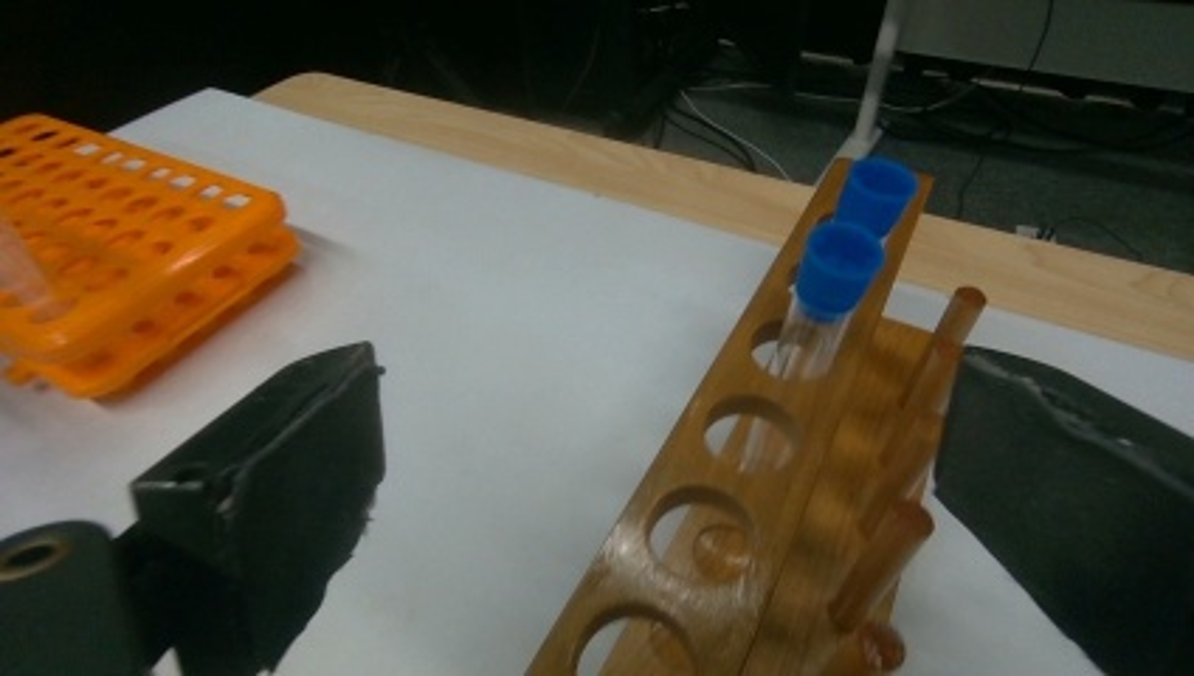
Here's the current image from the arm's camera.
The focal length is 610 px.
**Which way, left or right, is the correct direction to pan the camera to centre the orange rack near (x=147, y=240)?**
left

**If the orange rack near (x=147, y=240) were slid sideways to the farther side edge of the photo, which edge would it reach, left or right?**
right

